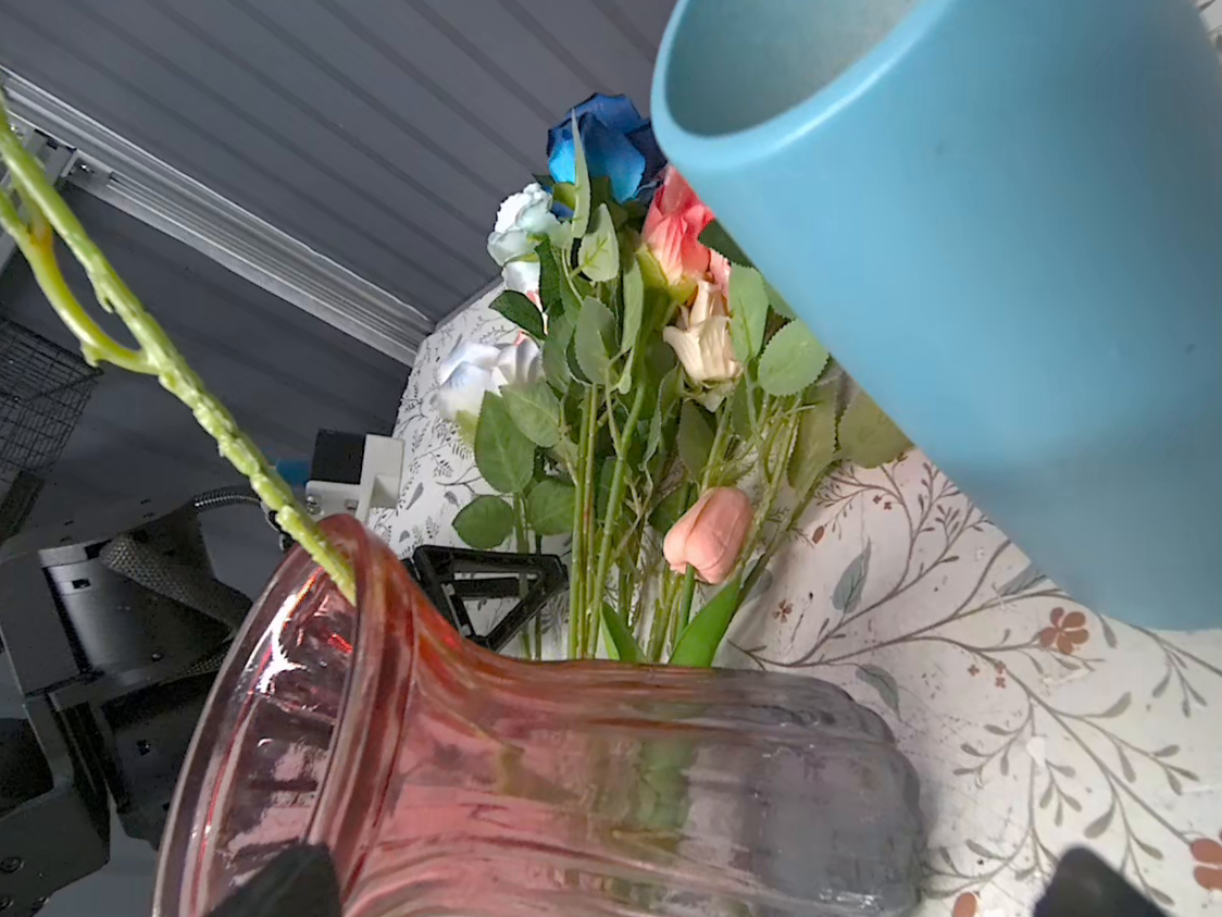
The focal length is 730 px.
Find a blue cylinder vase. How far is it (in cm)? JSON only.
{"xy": [956, 126], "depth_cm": 9.8}
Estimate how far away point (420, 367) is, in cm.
86.3
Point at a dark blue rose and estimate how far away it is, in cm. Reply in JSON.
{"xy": [622, 149], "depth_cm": 38.0}
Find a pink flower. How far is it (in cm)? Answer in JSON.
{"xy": [701, 544], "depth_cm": 33.8}
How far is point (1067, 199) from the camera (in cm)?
10.8
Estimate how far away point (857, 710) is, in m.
0.265
